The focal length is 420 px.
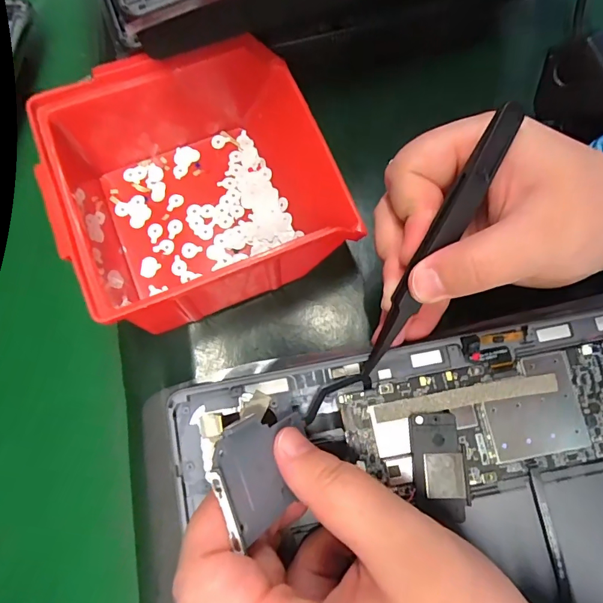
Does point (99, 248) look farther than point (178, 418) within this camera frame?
Yes

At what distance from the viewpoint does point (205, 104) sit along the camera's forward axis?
26.5 centimetres

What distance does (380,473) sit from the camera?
17.1 centimetres

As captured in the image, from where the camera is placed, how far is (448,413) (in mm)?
172

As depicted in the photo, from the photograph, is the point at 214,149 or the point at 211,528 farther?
the point at 214,149

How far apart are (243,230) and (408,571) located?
192 millimetres

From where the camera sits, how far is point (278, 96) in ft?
0.803

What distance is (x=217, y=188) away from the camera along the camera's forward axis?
0.260 meters

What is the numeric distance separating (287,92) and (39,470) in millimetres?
281

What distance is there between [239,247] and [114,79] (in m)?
0.104

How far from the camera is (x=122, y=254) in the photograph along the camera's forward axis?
0.250 meters

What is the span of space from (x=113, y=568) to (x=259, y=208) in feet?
0.751

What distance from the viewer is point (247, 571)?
11.3 cm

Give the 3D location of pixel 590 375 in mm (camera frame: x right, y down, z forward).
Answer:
(120, 31, 177)

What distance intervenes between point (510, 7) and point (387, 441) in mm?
272

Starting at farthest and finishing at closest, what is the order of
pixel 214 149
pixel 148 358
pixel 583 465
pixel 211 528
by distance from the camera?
pixel 214 149, pixel 148 358, pixel 583 465, pixel 211 528

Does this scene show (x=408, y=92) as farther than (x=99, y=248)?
Yes

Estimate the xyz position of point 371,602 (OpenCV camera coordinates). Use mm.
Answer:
(17, 75, 106)

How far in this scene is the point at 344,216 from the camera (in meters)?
0.225

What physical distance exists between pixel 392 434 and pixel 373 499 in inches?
1.98

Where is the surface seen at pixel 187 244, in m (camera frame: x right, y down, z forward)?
(-0.067, -0.034, 0.250)

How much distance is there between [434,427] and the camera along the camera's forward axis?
6.67 inches

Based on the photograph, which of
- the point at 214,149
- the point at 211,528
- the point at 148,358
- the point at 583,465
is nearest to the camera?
the point at 211,528
